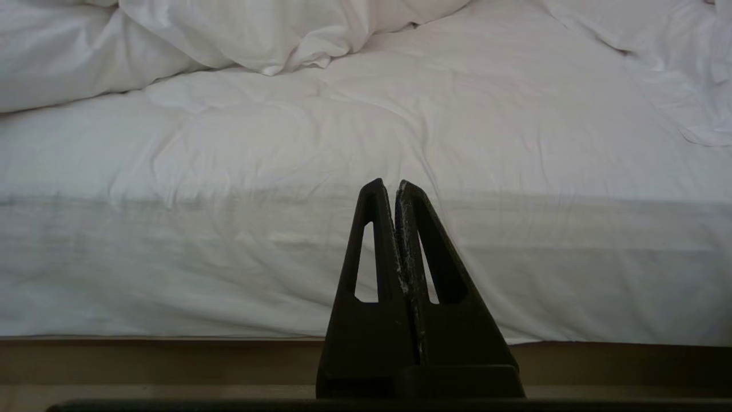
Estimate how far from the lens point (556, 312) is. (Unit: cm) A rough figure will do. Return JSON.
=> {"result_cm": 45}
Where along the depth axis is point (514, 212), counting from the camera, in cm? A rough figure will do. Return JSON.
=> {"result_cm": 39}
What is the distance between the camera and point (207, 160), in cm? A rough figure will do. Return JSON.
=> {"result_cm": 41}
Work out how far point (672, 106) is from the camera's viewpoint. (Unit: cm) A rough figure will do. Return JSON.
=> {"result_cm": 47}
